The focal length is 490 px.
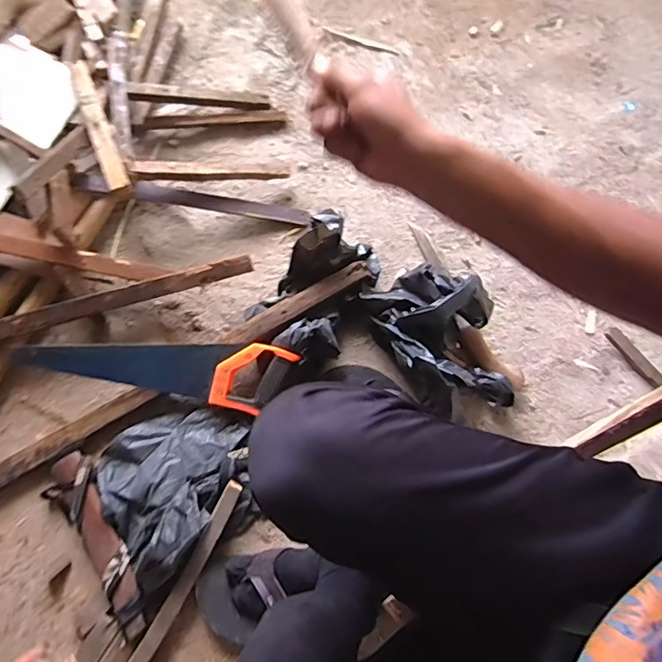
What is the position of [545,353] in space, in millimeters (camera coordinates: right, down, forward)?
(391, 41, 895)

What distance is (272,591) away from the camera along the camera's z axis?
70.6 centimetres

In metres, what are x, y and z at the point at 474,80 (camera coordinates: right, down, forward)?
(0.308, -0.540, 1.056)

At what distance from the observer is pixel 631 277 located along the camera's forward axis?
0.376 m

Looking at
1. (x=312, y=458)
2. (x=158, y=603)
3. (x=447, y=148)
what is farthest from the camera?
(x=158, y=603)

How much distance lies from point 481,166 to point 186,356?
57.7cm

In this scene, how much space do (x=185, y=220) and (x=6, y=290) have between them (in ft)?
1.083

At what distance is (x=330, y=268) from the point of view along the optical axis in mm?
876

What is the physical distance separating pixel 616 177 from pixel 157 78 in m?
0.968

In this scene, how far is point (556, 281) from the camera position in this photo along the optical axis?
1.371 feet

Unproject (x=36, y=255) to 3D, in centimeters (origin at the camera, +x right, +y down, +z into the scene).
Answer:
(-48.7, -12.5, 81.1)

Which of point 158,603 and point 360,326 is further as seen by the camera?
point 360,326

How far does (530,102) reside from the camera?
104.8 centimetres

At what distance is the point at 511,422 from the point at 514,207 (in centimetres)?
54.4

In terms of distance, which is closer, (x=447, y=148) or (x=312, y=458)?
(x=312, y=458)

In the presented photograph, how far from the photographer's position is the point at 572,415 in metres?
0.857

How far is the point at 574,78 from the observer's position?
106.2 cm

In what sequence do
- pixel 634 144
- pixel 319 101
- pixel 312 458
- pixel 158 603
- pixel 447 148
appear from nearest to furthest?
pixel 312 458, pixel 447 148, pixel 319 101, pixel 158 603, pixel 634 144

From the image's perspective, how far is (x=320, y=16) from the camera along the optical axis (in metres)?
1.114

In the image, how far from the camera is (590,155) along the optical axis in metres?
0.998

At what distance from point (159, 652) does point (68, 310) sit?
1.766 ft

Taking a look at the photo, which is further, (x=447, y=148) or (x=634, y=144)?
(x=634, y=144)

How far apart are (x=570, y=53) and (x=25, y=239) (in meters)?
1.153
